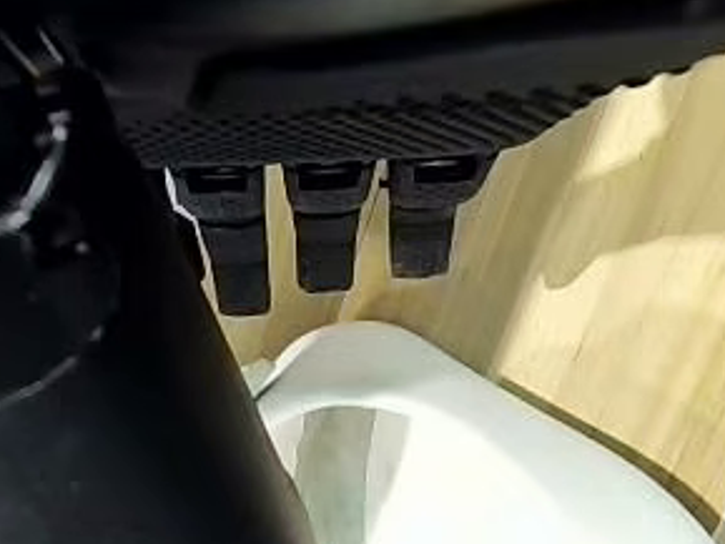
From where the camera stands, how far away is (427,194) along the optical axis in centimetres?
15.1

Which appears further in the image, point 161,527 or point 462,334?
point 462,334

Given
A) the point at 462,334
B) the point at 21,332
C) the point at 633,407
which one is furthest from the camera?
the point at 462,334

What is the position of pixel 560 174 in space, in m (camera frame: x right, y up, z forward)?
(0.062, 0.031, 0.263)

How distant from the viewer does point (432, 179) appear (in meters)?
0.145

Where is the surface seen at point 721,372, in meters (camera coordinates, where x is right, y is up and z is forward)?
(0.085, -0.025, 0.200)

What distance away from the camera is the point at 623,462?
0.193 metres

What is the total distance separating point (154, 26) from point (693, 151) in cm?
19.6

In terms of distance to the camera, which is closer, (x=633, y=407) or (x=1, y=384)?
(x=1, y=384)

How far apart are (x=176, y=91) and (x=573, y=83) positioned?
33mm

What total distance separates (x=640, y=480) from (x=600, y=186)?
9.5 cm

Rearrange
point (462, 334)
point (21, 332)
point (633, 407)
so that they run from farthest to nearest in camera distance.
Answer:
1. point (462, 334)
2. point (633, 407)
3. point (21, 332)

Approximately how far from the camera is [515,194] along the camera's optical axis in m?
0.279

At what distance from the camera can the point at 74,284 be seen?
2.03 inches

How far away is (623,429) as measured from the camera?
0.221 metres

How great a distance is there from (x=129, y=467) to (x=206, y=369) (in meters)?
0.010

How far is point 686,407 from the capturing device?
20.6cm

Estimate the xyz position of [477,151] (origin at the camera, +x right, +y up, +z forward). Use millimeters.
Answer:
(13, 14, 92)

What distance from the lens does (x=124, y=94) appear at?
0.063 metres

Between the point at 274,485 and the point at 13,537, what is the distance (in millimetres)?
23

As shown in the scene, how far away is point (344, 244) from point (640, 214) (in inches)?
4.10

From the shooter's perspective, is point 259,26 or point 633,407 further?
point 633,407

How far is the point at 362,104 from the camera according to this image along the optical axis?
72 millimetres
